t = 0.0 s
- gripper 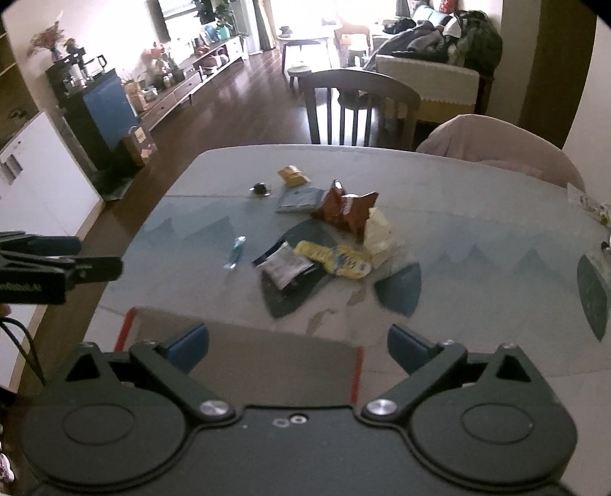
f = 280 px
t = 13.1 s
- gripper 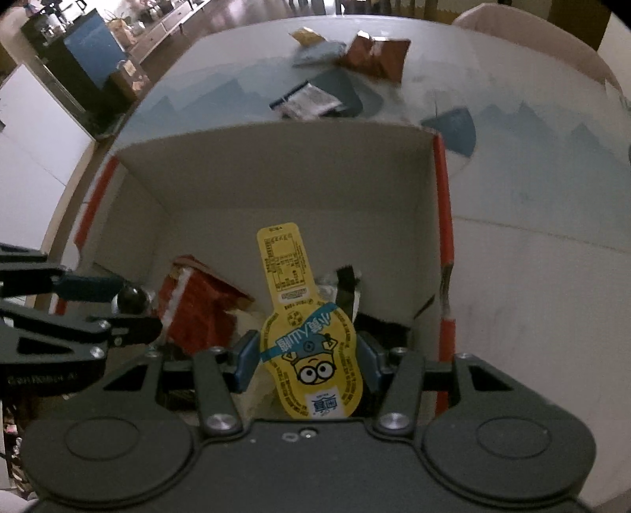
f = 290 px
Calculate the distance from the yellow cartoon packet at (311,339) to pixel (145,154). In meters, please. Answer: 0.214
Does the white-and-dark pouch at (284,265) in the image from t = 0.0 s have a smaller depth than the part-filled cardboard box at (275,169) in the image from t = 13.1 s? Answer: Nope
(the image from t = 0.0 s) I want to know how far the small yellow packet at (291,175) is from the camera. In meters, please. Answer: 0.543
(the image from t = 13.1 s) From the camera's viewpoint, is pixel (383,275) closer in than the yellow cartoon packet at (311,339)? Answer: Nope
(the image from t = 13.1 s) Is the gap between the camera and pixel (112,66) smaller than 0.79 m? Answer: Nope
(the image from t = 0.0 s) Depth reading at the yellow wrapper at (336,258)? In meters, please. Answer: 0.427
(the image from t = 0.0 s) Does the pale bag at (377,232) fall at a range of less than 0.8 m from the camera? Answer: Yep
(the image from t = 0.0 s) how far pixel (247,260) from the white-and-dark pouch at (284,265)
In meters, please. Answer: 0.072
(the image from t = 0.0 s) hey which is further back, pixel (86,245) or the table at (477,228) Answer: pixel (86,245)
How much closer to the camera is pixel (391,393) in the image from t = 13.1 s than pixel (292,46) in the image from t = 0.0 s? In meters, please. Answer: 2.861
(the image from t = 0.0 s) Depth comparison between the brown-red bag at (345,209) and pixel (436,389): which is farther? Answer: brown-red bag at (345,209)
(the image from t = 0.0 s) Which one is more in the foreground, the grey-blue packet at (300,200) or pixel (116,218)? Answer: grey-blue packet at (300,200)
